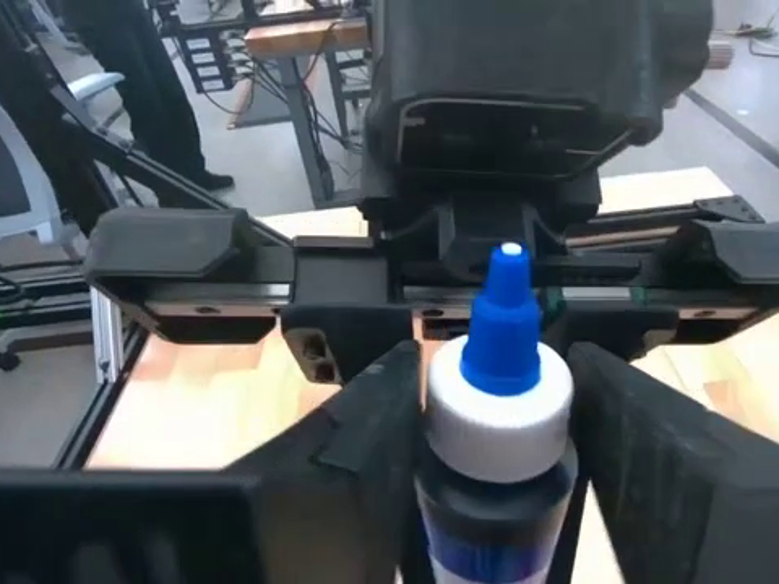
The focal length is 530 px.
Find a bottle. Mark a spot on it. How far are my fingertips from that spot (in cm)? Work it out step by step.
Where the fingertips would meet: pixel (492, 380), depth ≈ 10.9 cm
Bottle: pixel (495, 477), depth ≈ 9.1 cm
Forward = object depth - fingertip depth = 9.1 - 10.9 = -1.8 cm
Right of the fingertips ≈ -0.1 cm
Down from the fingertips ≈ 1.4 cm
Total distance = √(forward² + right² + down²) = √((-1.8)² + (-0.1)² + 1.4²) = 2.3 cm
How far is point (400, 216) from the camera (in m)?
0.134
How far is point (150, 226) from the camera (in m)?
0.115
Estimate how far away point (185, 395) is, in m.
0.527
